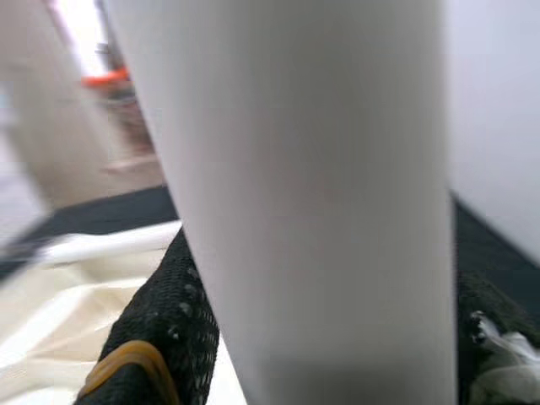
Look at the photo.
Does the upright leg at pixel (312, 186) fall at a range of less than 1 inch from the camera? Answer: no
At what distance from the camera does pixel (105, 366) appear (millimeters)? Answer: 57 millimeters
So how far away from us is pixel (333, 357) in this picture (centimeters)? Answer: 6.2 centimeters
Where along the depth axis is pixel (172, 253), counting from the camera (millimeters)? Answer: 75 millimeters
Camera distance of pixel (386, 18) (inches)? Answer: 1.8 inches
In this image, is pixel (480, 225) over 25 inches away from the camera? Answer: no
